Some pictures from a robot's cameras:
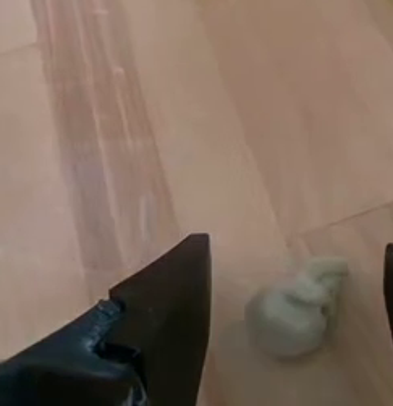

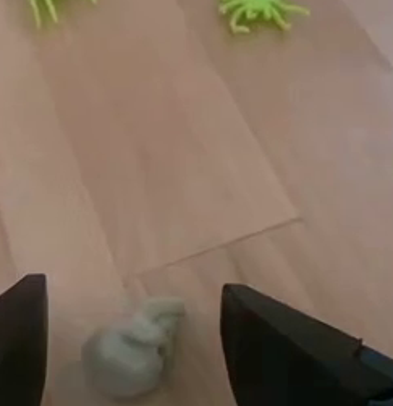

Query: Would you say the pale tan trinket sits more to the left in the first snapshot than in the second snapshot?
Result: no
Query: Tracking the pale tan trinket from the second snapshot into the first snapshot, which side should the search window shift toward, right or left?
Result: right
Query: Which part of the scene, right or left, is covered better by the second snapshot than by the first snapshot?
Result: right
